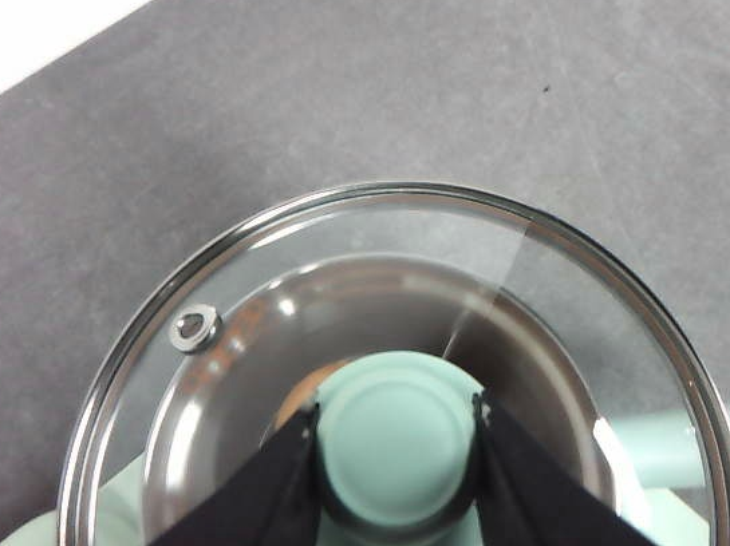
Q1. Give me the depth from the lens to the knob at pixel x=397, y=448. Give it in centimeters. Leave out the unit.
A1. 9.9

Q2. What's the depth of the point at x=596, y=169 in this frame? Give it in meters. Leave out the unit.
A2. 0.418

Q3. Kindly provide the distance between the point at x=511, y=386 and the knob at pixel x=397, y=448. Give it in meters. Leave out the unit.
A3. 0.075

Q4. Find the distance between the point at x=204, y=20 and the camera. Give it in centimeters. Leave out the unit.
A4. 49.4

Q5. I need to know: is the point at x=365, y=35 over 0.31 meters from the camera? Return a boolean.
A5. True

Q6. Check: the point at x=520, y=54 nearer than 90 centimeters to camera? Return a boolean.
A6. True

